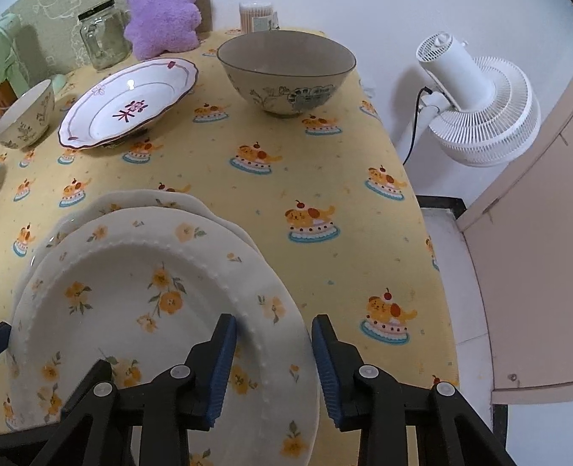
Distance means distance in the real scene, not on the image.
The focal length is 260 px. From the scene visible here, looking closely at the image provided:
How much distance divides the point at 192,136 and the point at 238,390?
0.727 feet

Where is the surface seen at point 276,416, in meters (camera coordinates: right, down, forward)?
(-0.003, 0.076, 0.090)

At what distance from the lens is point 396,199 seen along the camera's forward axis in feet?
0.695

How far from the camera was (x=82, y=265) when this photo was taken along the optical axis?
0.386 ft

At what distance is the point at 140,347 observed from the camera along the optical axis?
0.397 ft

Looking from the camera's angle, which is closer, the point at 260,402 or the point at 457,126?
the point at 260,402

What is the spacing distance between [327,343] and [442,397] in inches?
1.94

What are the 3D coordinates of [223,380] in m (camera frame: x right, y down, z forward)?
(-0.022, 0.052, 0.080)

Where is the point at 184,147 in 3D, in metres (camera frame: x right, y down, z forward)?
(-0.094, -0.083, 0.225)

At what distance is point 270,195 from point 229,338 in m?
0.127

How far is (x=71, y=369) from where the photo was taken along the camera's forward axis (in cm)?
10.4

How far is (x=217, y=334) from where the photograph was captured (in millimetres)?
98

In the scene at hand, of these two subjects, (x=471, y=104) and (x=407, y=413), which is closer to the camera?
(x=407, y=413)

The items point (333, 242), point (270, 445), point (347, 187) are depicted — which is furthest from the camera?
point (347, 187)

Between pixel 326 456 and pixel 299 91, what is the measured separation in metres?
0.264

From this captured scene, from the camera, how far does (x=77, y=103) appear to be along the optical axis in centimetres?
22.7

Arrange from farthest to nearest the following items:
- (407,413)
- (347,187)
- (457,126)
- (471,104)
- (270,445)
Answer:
(457,126)
(471,104)
(347,187)
(270,445)
(407,413)

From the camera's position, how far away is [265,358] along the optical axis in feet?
0.334

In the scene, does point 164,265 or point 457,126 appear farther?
point 457,126

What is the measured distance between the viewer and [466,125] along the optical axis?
1.291 feet

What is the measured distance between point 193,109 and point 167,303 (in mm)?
220

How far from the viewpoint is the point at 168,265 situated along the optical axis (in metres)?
0.125

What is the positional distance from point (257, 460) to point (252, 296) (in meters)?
0.077
